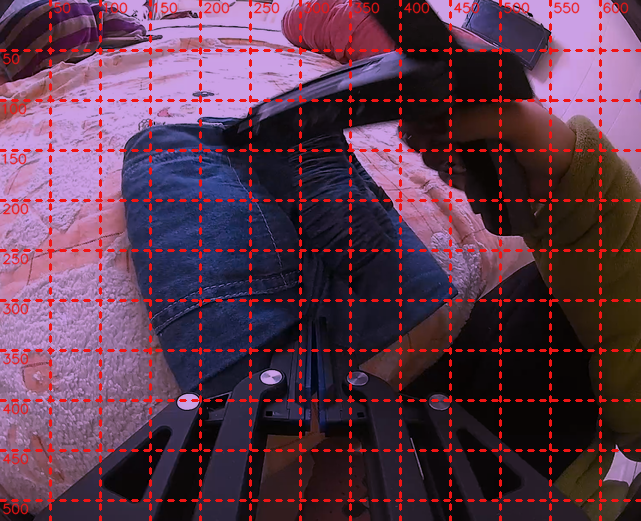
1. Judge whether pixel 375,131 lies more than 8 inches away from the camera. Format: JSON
{"value": true}
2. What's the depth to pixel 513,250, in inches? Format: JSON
{"value_in": 12.1}
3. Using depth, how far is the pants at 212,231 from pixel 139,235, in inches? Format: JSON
{"value_in": 1.5}
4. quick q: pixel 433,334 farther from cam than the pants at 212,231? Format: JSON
{"value": true}
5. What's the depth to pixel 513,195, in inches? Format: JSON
{"value_in": 5.0}
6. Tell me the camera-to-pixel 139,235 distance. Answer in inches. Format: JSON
{"value_in": 4.1}
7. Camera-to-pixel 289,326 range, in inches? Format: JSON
{"value_in": 4.2}
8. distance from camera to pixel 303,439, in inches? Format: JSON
{"value_in": 4.8}
